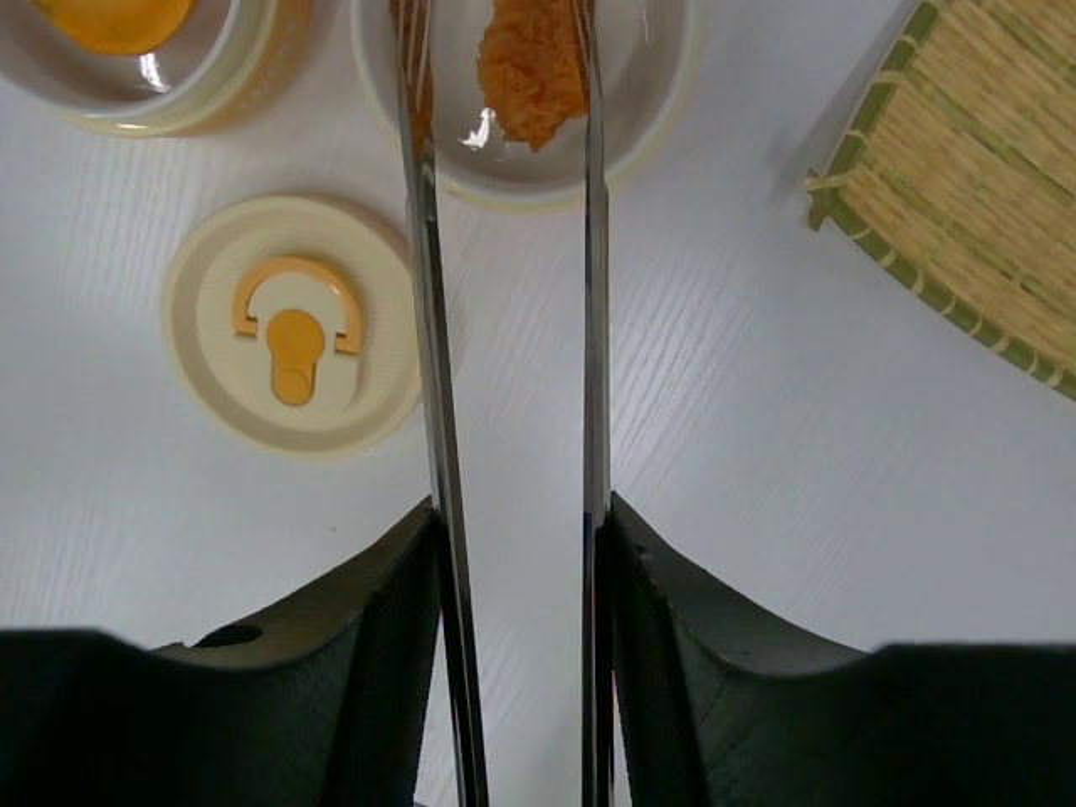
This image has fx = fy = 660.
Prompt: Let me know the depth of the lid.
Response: about 27.6 centimetres

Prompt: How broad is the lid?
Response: about 10.7 centimetres

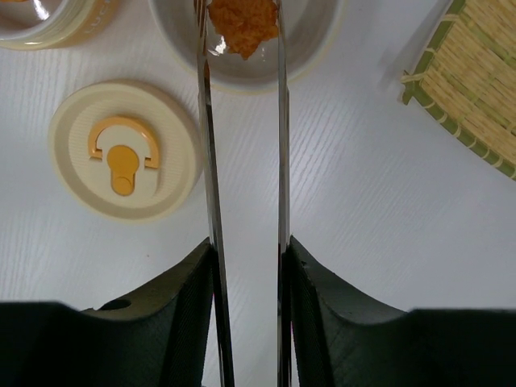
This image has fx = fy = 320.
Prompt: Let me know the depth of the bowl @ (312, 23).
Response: about 20.5 centimetres

